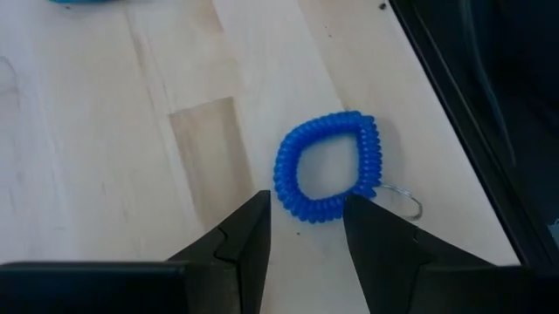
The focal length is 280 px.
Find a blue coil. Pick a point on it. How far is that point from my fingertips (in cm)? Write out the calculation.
Where the fingertips would meet: at (307, 208), depth ≈ 11.0 cm
Blue coil: at (348, 122), depth ≈ 13.0 cm
Ahead = object depth - fingertip depth = 13.0 - 11.0 = 2.0 cm
Right of the fingertips ≈ 2.1 cm
Down from the fingertips ≈ -3.6 cm
Distance = √(ahead² + right² + down²) = √(2.0² + 2.1² + (-3.6)²) = 4.6 cm
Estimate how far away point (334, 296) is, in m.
0.121
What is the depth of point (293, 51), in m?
0.146
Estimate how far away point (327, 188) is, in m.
0.131
